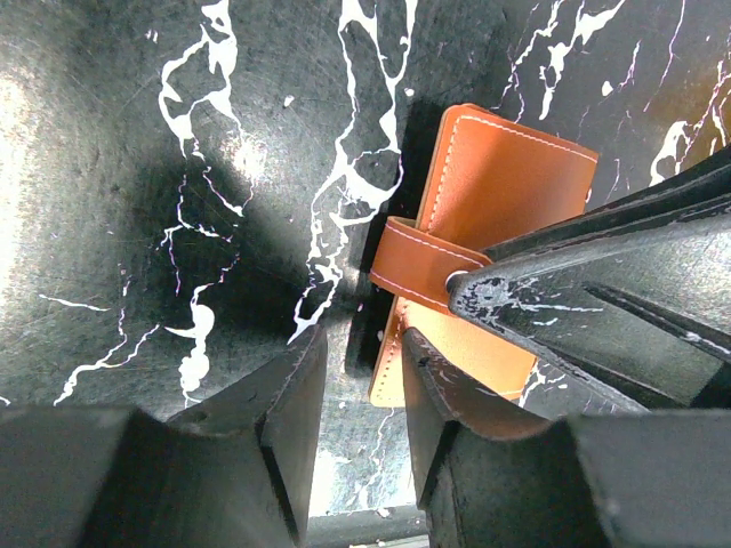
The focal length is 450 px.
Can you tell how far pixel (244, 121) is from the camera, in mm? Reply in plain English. The range from the camera to pixel (244, 121) is 120 millimetres.
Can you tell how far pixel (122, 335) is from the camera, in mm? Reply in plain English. The range from the camera to pixel (122, 335) is 123 millimetres.
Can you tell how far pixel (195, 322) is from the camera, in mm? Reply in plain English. The range from the camera to pixel (195, 322) is 132 millimetres.
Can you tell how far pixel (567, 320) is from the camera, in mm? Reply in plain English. The range from the camera to pixel (567, 320) is 116 millimetres.
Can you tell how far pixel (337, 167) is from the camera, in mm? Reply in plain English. The range from the camera to pixel (337, 167) is 136 millimetres.
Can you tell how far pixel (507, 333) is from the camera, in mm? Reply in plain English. The range from the camera to pixel (507, 333) is 124 millimetres.
